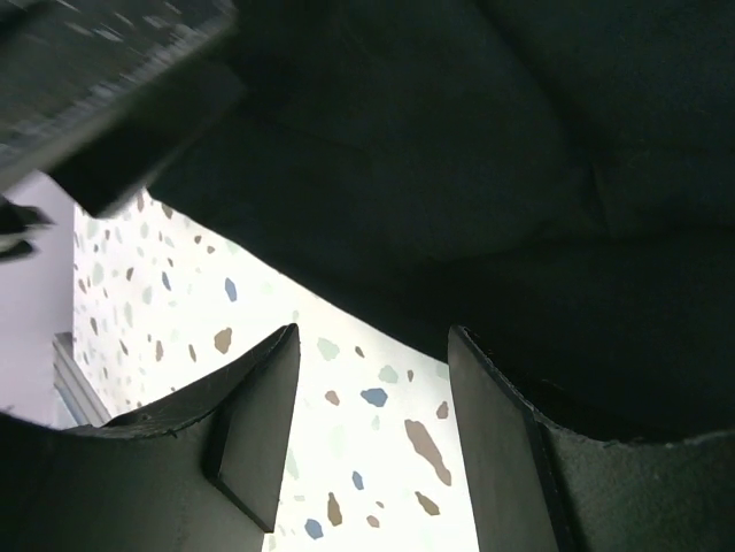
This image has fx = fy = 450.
Report the point-to-point distance between the point at (107, 40) and the black cloth at (459, 173). In mm, please. Leave out the unit.
Answer:
106
How much distance separates the camera from the black cloth at (459, 173)? In mm, please. Leave out the unit.
Answer:
155
Work out how far the point at (311, 476) is from the camera's viewpoint. In mm, please. Leave out the unit.
Answer:
250
So how far away from us is the point at (107, 40) in this picture? In mm, please. Leave out the unit.
Answer:
95
